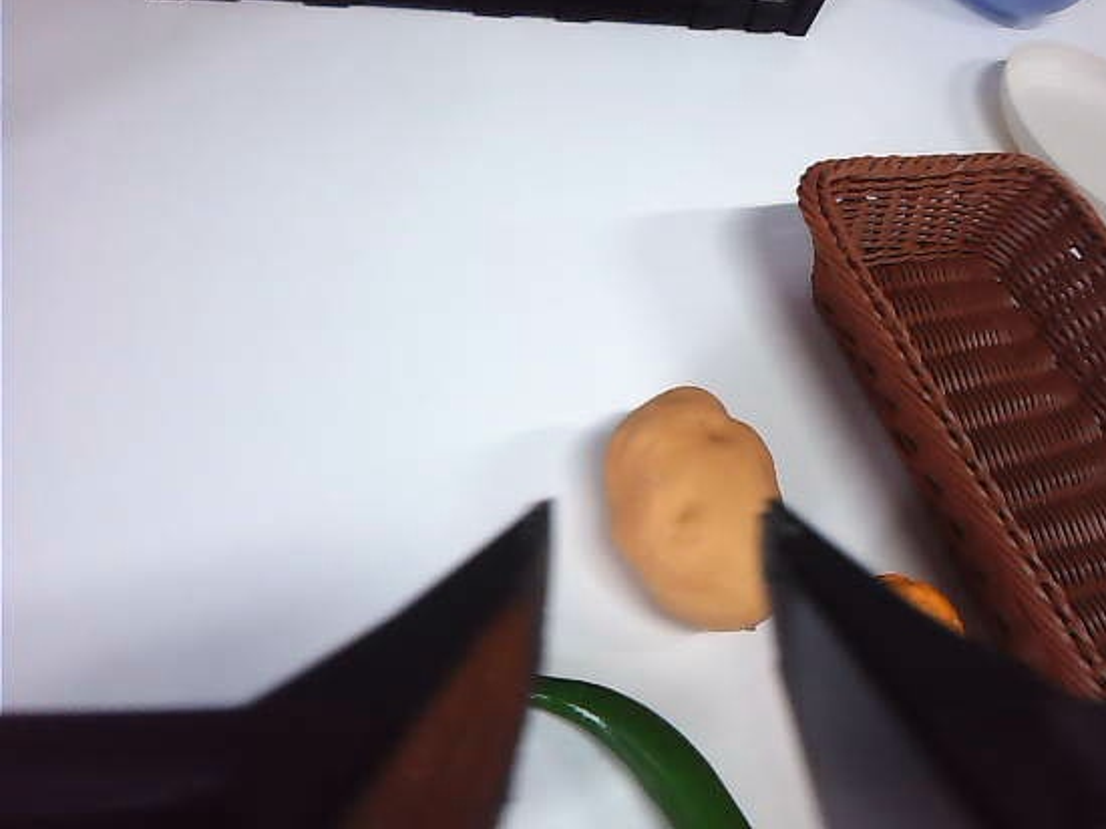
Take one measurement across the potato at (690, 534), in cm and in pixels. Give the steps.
Real span ≈ 8.9 cm
Endpoints: (690, 387), (690, 628)
Span in pixels = 628 - 387 = 241 px
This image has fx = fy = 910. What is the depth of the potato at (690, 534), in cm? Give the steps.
Depth = focal length * real span / span in pixels = 910 * 8.9 / 241 = 33.6 cm
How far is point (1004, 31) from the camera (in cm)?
74.3
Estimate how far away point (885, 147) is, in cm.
59.4
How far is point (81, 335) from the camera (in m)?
0.340
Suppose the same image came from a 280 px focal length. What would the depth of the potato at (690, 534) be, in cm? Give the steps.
Depth = focal length * real span / span in pixels = 280 * 8.9 / 241 = 10.3 cm
